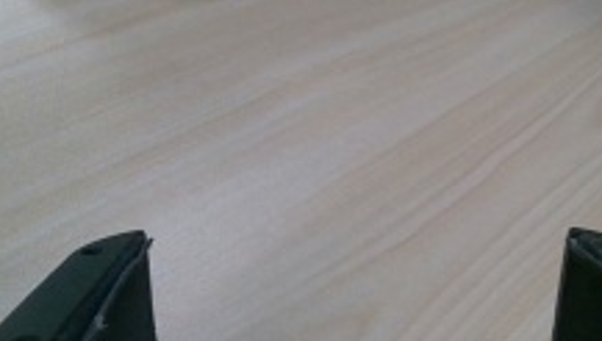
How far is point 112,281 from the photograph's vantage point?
8.2 cm

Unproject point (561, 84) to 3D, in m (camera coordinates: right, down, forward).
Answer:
(0.107, -0.035, 0.252)

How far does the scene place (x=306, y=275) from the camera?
16.6 centimetres

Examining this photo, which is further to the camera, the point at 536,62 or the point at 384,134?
the point at 536,62

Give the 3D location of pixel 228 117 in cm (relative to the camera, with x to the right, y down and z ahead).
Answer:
(-2.3, -1.6, 19.1)

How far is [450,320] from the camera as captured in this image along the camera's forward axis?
0.171 metres

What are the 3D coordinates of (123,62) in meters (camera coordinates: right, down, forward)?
(-0.055, -0.033, 0.192)

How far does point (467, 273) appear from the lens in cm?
18.2

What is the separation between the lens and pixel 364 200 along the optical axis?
7.38 inches

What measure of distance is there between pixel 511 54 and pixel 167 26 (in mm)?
140

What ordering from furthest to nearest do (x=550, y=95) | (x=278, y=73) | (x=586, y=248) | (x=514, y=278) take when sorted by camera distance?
(x=550, y=95)
(x=278, y=73)
(x=514, y=278)
(x=586, y=248)

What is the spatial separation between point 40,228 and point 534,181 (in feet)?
0.531

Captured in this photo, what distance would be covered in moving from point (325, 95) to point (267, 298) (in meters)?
0.079

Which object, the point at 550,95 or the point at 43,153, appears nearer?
the point at 43,153

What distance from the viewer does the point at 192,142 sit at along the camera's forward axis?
182mm

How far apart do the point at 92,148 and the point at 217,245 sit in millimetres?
45

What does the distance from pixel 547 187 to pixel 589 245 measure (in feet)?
0.431

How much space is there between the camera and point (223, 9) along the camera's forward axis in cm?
21.8

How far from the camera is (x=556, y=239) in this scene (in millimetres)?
201

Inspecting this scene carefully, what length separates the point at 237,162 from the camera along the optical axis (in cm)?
18.2

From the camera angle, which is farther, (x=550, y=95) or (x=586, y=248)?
(x=550, y=95)

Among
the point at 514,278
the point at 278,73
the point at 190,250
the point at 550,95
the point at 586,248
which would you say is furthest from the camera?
the point at 550,95

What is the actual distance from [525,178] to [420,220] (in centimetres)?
5.0
